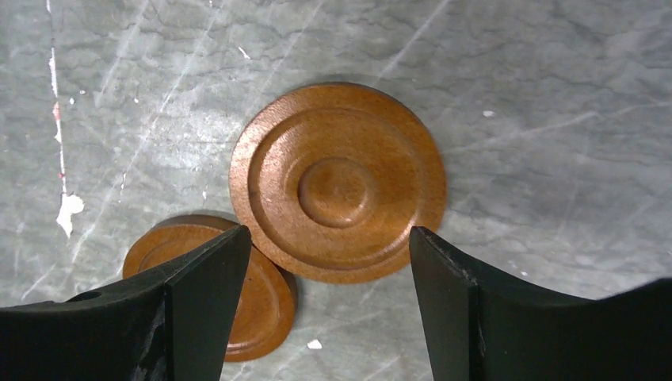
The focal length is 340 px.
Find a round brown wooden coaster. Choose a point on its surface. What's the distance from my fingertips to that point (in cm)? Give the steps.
Where the fingertips would meet: pixel (328, 232), depth ≈ 14.9 cm
Round brown wooden coaster: pixel (337, 175), depth ≈ 17.3 cm
Forward = object depth - fingertip depth = 17.3 - 14.9 = 2.4 cm
Right of the fingertips ≈ 0.3 cm
Down from the fingertips ≈ -2.6 cm
Straight-line distance = √(forward² + right² + down²) = √(2.4² + 0.3² + (-2.6)²) = 3.6 cm
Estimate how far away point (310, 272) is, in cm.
19.4
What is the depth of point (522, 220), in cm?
18.0
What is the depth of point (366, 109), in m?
0.15
